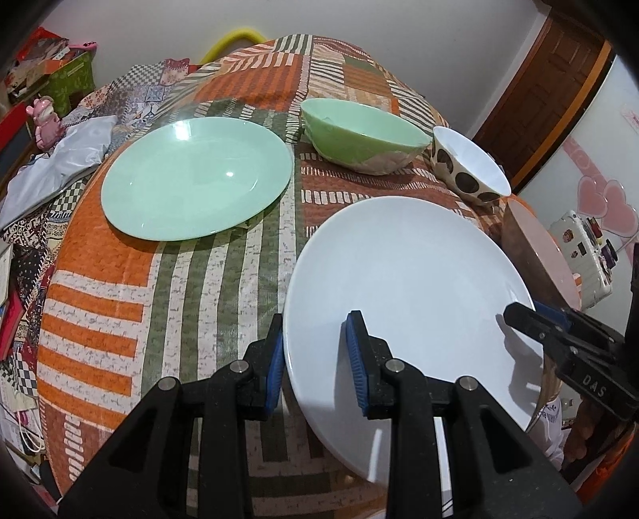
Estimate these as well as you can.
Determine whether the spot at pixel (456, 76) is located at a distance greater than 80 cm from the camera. yes
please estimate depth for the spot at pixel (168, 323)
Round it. 12 cm
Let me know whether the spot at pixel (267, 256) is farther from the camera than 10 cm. yes
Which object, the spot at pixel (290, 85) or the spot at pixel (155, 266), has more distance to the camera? the spot at pixel (290, 85)
